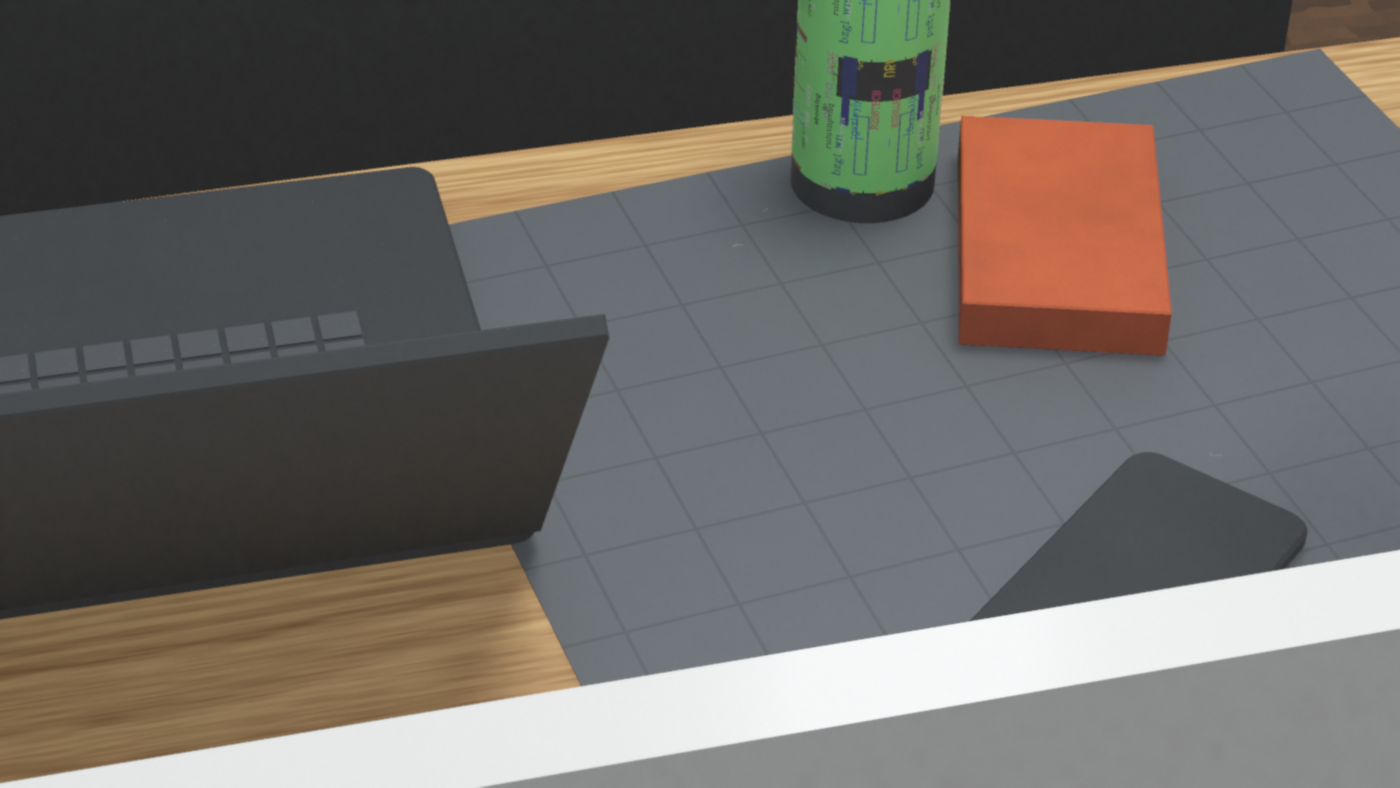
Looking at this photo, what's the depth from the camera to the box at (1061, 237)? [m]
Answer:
1.26 metres
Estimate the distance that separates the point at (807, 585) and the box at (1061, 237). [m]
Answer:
0.23 metres
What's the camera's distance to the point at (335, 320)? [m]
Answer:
1.23 metres
